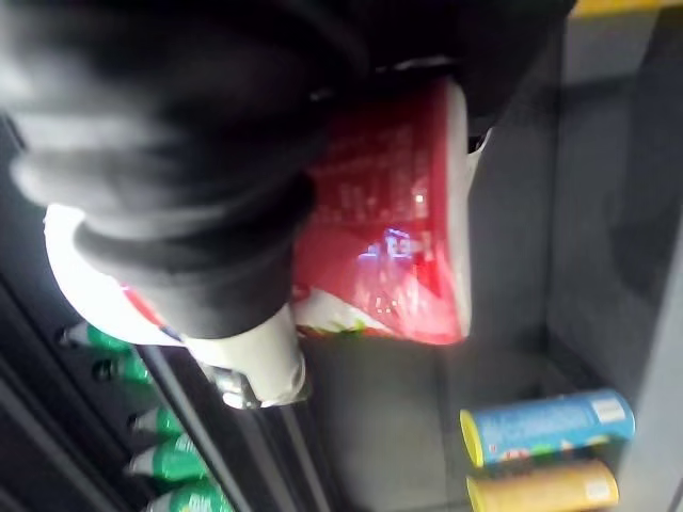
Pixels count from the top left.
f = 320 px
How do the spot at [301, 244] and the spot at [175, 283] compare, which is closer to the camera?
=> Weighing the spot at [301, 244] against the spot at [175, 283] for camera distance, the nearer is the spot at [175, 283].
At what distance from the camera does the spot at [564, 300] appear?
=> From the viewpoint of this photo, the spot at [564, 300] is 17.7 inches away.
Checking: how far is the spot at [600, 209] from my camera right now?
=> In camera coordinates, the spot at [600, 209] has a depth of 14.7 inches.
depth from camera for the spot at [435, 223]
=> The spot at [435, 223] is at a depth of 2.9 inches.
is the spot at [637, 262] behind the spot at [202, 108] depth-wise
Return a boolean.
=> true
